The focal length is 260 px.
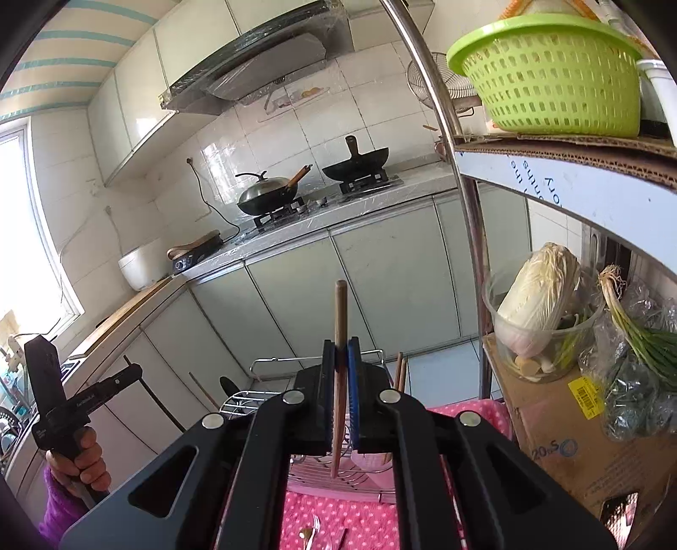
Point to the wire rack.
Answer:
(247, 402)

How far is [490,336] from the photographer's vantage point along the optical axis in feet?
1.586

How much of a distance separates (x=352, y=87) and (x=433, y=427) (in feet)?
4.972

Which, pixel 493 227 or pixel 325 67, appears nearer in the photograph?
pixel 493 227

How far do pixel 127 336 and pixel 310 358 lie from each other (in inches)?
33.40

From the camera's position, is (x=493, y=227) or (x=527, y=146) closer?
(x=527, y=146)

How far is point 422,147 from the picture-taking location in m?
1.230

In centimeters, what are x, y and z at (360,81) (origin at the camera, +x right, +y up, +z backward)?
(11.3, 106.6, -110.5)

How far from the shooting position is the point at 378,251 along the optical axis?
3.128 feet

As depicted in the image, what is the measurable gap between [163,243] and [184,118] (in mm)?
712

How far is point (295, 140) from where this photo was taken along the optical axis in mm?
1301

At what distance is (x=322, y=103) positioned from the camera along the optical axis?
118.9 centimetres

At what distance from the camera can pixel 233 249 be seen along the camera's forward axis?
101.9 centimetres

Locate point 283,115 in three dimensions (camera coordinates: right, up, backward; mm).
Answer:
(-314, 925, -1238)

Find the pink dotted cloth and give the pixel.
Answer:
(338, 516)

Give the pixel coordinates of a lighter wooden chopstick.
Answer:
(338, 380)

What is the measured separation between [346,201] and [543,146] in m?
0.824

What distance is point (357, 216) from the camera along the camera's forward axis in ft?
2.963

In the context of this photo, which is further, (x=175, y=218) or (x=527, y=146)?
(x=175, y=218)

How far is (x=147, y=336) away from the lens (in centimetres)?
83.3
